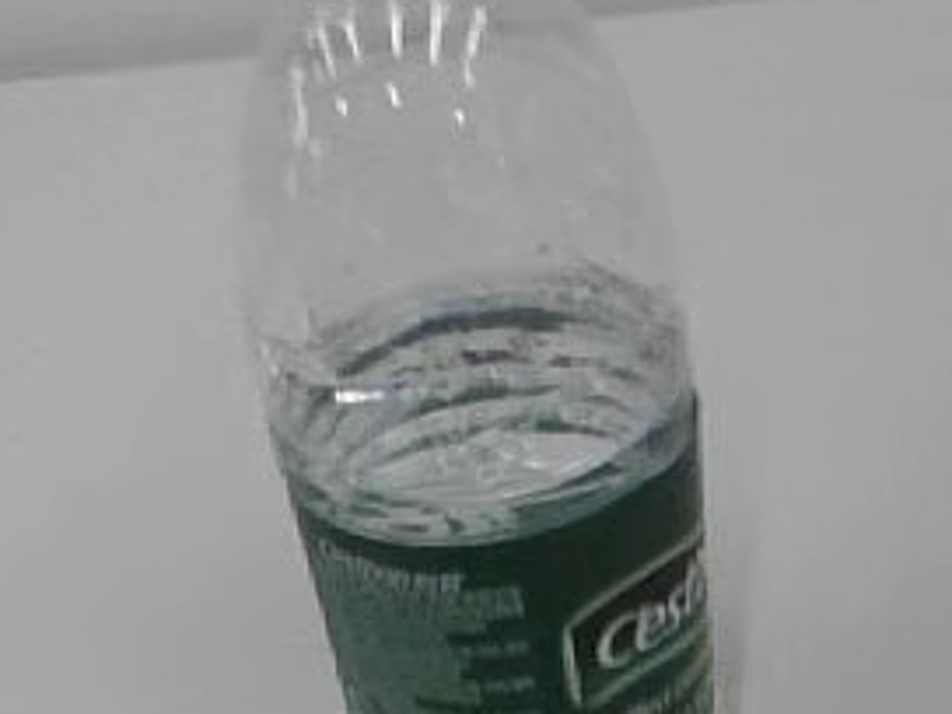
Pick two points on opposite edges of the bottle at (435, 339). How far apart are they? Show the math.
Real size ≈ 5.7 cm
Opposite edges: (261, 369), (675, 300)
Apparent size = √((675 - 261)² + (369 - 300)²) = 420 px
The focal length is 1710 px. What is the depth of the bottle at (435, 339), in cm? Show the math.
Depth = focal length · real size / apparent size = 1710 · 5.7 / 420 = 23.2 cm
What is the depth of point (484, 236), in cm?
21.4
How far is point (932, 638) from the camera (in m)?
0.30
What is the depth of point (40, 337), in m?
0.46
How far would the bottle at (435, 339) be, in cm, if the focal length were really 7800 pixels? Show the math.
Depth = focal length · real size / apparent size = 7800 · 5.7 / 420 = 105.9 cm
